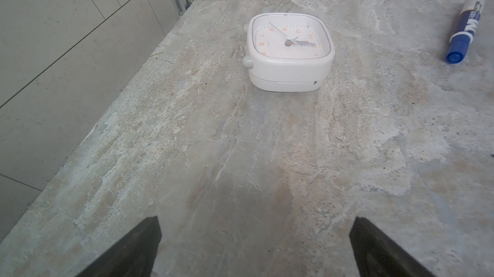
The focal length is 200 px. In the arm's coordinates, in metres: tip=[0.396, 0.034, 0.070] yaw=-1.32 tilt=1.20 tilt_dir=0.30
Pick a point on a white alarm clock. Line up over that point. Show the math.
White alarm clock: at (289, 53)
Going straight down, the gripper lands at: (263, 253)
Offset right in the picture ≈ 0.036 m
Offset up in the picture ≈ 0.150 m
Picture right, in the arm's axes = (cos(yaw), sin(yaw)) = (cos(-1.32), sin(-1.32)) = (0.248, -0.969)
Picture up, in the arm's axes = (-sin(yaw), cos(yaw)) = (0.969, 0.248)
Move = offset right × picture right + offset up × picture up = 0.036 × (0.248, -0.969) + 0.150 × (0.969, 0.248) = (0.154, 0.002) m
Goal = tip + move = (0.396, 0.034) + (0.154, 0.002) = (0.550, 0.036) m
Distance to move = √(0.154² + 0.002²) = 0.154 m
Lined up before the move (within 0.02 m)? 0.154 ≥ 0.02, so no
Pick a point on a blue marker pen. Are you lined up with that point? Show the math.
Blue marker pen: at (464, 31)
Going straight down, the gripper lands at: (263, 253)
Offset right in the picture ≈ 0.233 m
Offset up in the picture ≈ 0.183 m
Picture right, in the arm's axes = (cos(yaw), sin(yaw)) = (cos(-1.32), sin(-1.32)) = (0.248, -0.969)
Picture up, in the arm's axes = (-sin(yaw), cos(yaw)) = (0.969, 0.248)
Move = offset right × picture right + offset up × picture up = 0.233 × (0.248, -0.969) + 0.183 × (0.969, 0.248) = (0.235, -0.180) m
Goal = tip + move = (0.396, 0.034) + (0.235, -0.180) = (0.631, -0.146) m
Distance to move = √(0.235² + (-0.180)²) = 0.296 m
Lined up (within 0.02 m)? 0.296 ≥ 0.02, so no
